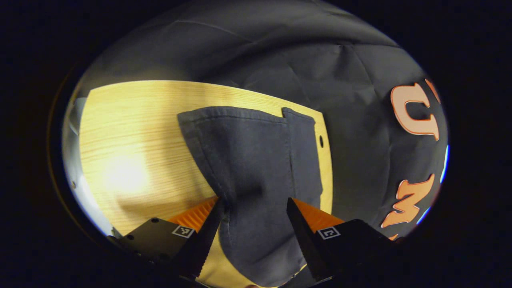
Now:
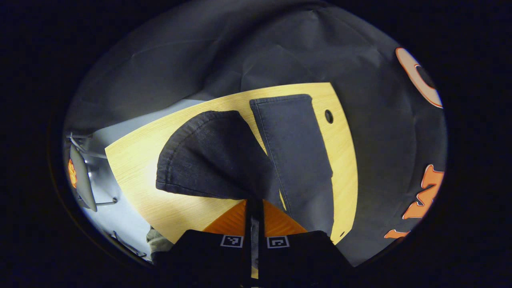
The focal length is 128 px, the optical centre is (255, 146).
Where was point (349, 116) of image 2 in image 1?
[331, 145]
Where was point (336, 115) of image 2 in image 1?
[324, 142]
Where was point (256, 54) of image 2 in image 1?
[266, 71]
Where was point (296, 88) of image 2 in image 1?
[305, 110]
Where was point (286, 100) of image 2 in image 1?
[302, 117]
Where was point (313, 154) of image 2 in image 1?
[313, 169]
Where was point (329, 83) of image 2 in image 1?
[321, 113]
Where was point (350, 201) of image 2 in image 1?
hidden
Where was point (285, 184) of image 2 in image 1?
[298, 194]
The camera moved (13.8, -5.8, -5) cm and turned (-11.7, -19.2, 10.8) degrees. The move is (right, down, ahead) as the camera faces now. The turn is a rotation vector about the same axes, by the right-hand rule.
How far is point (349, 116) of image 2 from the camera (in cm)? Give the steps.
Match in image 1: (331, 145)
Lens distortion: too large to triangulate
Depth ~ 47.5 cm
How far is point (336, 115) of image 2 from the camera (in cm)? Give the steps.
Match in image 1: (324, 142)
Lens distortion: too large to triangulate
Depth ~ 45.1 cm
